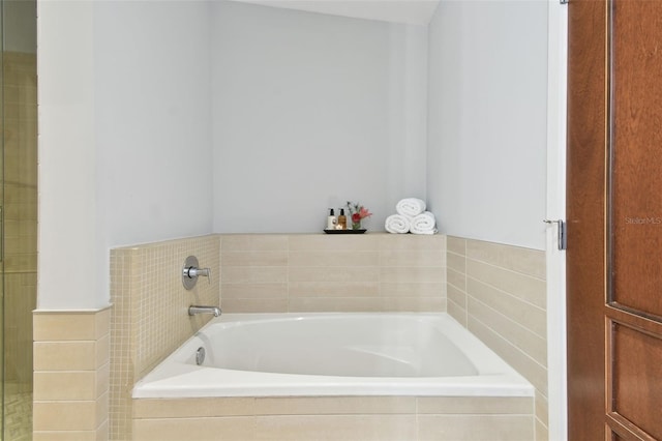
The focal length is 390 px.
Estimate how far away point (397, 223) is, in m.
2.365
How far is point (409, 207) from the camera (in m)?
2.381
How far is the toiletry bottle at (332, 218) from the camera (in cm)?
245.3
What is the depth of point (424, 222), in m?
2.334
